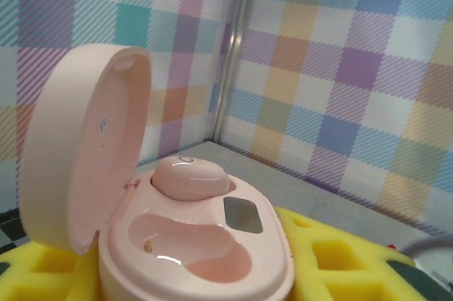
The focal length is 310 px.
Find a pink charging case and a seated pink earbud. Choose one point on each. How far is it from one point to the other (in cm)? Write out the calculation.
Pink charging case: at (219, 247), depth: about 6.4 cm
Seated pink earbud: at (186, 179), depth: about 8.2 cm
Difference in the image plane: about 1.2 cm
Depth difference = 8.2 - 6.4 = 1.8 cm
Straight-line distance = sqrt(difference in the image plane^2 + depth difference^2) = sqrt(1.2^2 + 1.8^2) = 2.2 cm
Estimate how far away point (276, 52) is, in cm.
87.0
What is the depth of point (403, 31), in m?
0.695
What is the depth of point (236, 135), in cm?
97.4
